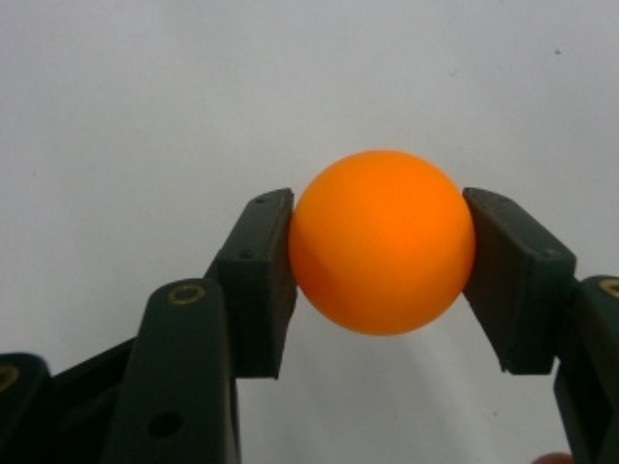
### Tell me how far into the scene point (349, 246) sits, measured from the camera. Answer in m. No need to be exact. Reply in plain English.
From the look of it, point (349, 246) is 0.09 metres from the camera.

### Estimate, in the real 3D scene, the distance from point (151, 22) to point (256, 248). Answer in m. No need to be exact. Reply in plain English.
From point (151, 22) to point (256, 248) it is 0.16 metres.

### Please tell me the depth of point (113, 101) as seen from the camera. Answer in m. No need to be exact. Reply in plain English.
From where the picture was taken, point (113, 101) is about 0.19 metres away.

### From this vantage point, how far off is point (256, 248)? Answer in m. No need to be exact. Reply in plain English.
The distance between the lens and point (256, 248) is 0.08 metres.

